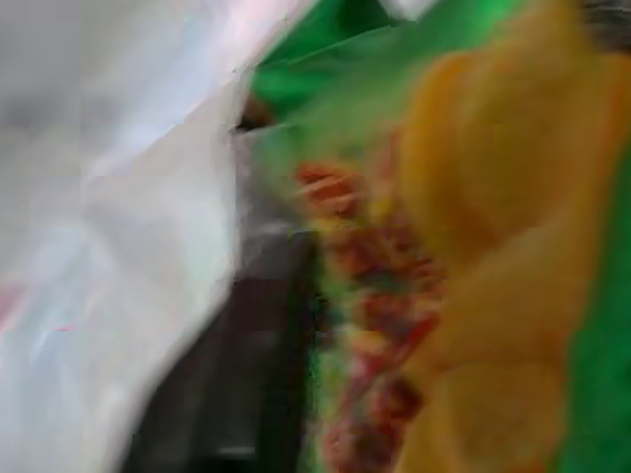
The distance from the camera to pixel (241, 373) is 7 centimeters.
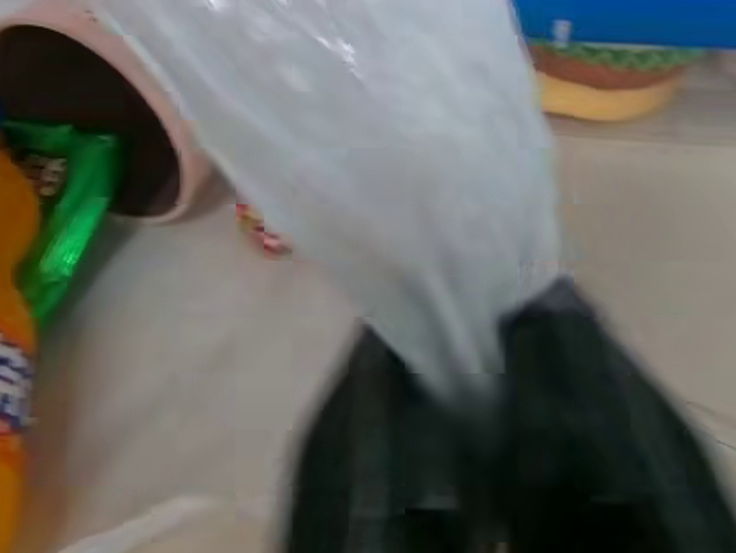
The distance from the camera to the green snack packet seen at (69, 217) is 22 centimeters.
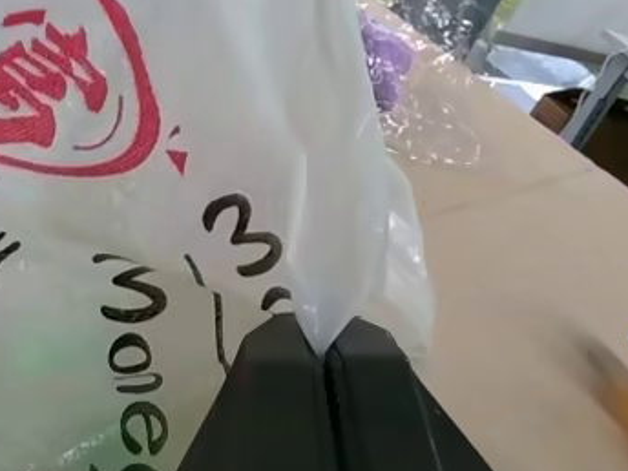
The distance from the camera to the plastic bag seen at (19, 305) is 11 centimeters.
